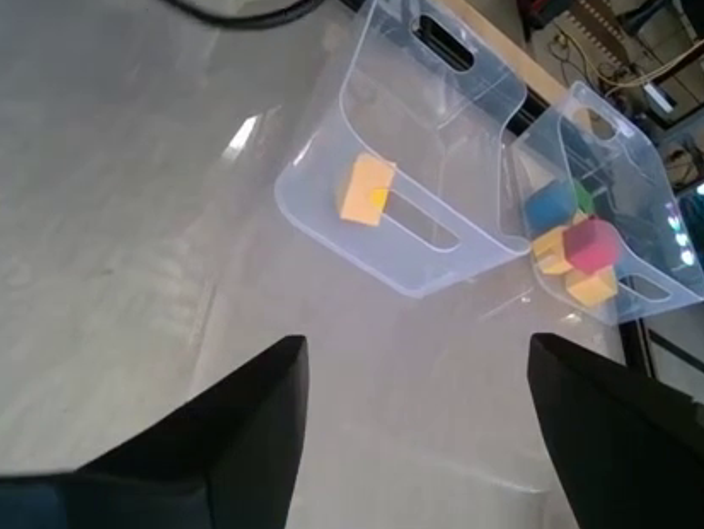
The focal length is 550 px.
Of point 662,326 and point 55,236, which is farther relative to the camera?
point 662,326

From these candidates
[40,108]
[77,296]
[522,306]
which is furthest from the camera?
[522,306]

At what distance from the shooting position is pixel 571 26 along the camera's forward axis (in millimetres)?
3488

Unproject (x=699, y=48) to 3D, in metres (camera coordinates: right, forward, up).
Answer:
(2.210, 3.468, 1.368)

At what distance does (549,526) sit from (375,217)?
223 mm

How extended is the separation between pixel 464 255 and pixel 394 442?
112 mm

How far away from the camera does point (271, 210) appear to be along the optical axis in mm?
330

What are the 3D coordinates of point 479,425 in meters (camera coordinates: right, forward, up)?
(0.081, 0.347, -0.102)

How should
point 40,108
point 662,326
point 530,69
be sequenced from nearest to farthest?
point 40,108
point 530,69
point 662,326

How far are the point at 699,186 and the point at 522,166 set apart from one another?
3035mm

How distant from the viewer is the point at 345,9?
491mm

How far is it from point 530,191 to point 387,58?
174 mm

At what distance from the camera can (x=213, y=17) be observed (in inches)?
14.96

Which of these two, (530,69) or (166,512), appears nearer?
(166,512)

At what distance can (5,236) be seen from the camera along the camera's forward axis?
0.767 ft

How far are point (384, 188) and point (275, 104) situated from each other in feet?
0.42

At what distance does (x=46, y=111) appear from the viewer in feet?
0.89

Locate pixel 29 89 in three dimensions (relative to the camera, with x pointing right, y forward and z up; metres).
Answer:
(-0.157, 0.272, 0.085)

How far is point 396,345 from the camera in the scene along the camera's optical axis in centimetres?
33.7

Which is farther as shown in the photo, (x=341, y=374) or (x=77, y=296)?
(x=341, y=374)

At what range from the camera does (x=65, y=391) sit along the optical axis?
219mm

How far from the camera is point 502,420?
0.36 metres

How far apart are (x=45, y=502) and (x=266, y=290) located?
0.27 metres
